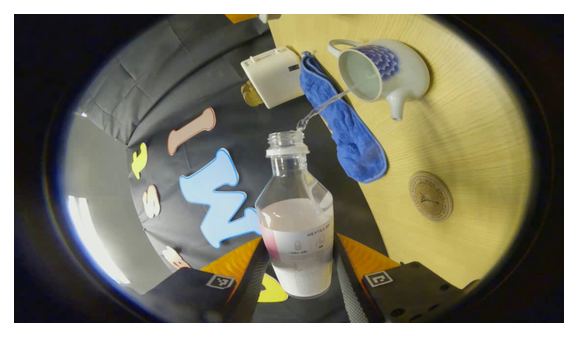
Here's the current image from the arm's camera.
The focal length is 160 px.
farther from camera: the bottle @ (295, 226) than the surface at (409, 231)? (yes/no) no
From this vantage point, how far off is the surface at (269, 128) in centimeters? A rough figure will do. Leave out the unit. 57
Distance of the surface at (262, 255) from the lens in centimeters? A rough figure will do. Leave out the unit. 11
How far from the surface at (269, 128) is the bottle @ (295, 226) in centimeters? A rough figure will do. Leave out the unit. 53
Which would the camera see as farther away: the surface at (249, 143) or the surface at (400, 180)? surface at (249, 143)
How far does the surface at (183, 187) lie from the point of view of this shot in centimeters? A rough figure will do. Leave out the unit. 63
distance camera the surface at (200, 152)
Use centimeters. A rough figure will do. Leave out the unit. 61
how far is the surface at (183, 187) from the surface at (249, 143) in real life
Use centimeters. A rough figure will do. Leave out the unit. 43
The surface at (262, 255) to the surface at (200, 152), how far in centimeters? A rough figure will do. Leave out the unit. 64
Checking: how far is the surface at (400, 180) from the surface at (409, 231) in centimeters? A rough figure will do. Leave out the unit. 18
